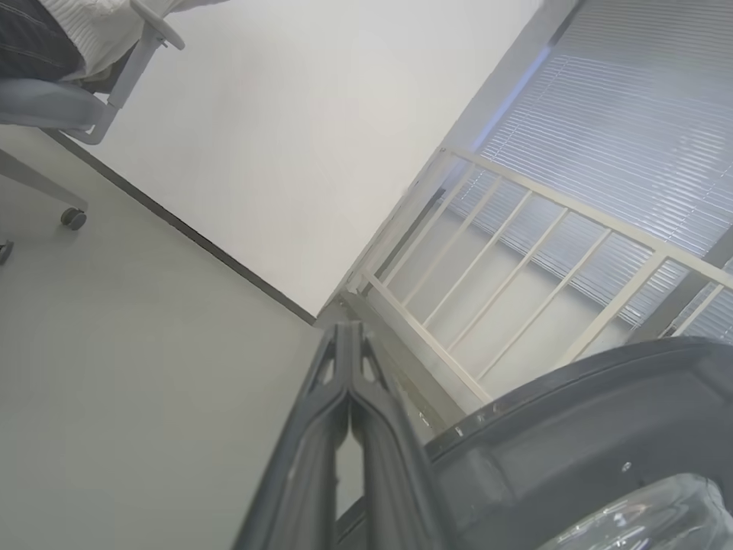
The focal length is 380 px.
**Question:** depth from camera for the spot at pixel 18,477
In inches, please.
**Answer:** 19.7

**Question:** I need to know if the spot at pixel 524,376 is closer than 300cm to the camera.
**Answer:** Yes.

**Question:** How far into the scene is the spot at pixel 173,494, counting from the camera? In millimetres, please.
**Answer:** 623

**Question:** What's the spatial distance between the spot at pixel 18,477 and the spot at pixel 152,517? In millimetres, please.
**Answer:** 201

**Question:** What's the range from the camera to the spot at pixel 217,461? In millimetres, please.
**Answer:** 728

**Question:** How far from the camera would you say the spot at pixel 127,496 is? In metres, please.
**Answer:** 0.576

